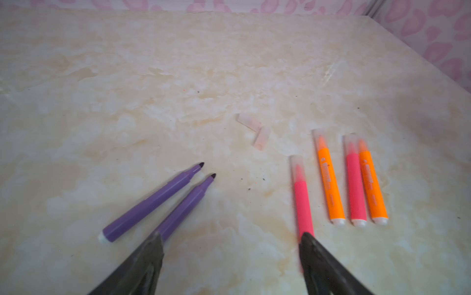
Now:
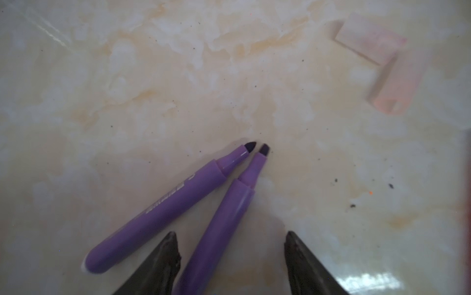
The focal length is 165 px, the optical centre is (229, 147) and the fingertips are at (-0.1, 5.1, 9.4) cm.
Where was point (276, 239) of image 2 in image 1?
[215, 209]
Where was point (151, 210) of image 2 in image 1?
[143, 201]
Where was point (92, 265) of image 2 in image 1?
[107, 234]
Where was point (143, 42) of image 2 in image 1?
[140, 115]
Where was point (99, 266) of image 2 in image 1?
[111, 236]
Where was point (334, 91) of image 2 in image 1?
[238, 141]
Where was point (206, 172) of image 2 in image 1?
[179, 178]
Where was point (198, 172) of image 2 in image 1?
[175, 177]
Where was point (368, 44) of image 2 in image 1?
[250, 123]
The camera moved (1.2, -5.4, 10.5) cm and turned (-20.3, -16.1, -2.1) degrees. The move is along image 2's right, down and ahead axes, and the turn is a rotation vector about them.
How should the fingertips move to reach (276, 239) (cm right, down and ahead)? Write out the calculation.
Same point in image 1: (215, 209)
Lens distortion: small
Corrected for the turn = (215, 209) rotated by (20.3, 16.1, 2.1) degrees = (261, 148)
Parallax in y = 148 - 239 = -91 px
Pixels from centre = 148 - 147 = 1 px
Depth = (focal length · move down - pixels from centre · move ahead) / parallax = (165 · (-5.4) - 1 · 10.5) / (-91) = (-891 - 10.5) / (-91) = -901.5 / (-91) = 9.9 cm
Right of the camera ≈ 2.8 cm
Down from the camera ≈ 5.2 cm
Offset = (right, down, depth) - fingertips = (2.8, 5.2, 9.9) - (-0.1, 5.1, 9.4) = (2.9, 0.1, 0.5) cm
Between the fingers? maybe
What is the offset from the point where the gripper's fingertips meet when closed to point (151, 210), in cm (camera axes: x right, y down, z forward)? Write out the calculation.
Same point in image 1: (143, 201)
Lens distortion: small
Corrected for the turn = (143, 201) rotated by (20.3, 16.1, 2.1) degrees = (198, 136)
Parallax in y = 136 - 210 = -74 px
Pixels from centre = 136 - 147 = -11 px
Depth = (focal length · move down - pixels from centre · move ahead) / parallax = (165 · (-5.4) - (-11) · 10.5) / (-74) = (-891 - (-115.5)) / (-74) = -775.5 / (-74) = 10.5 cm
Right of the camera ≈ -5.0 cm
Down from the camera ≈ 3.7 cm
Offset = (right, down, depth) - fingertips = (-5.0, 3.7, 10.5) - (-0.1, 5.1, 9.4) = (-4.9, -1.4, 1.1) cm
Between the fingers? no
